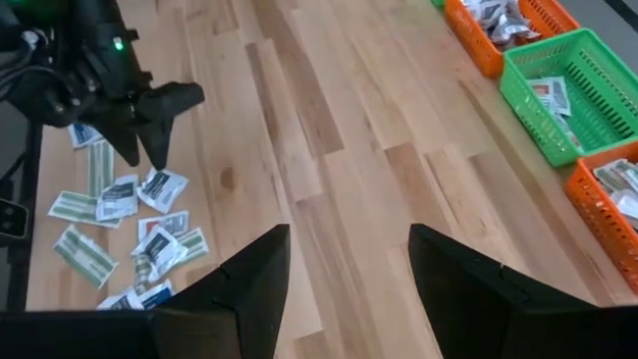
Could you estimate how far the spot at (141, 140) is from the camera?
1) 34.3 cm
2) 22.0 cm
1)
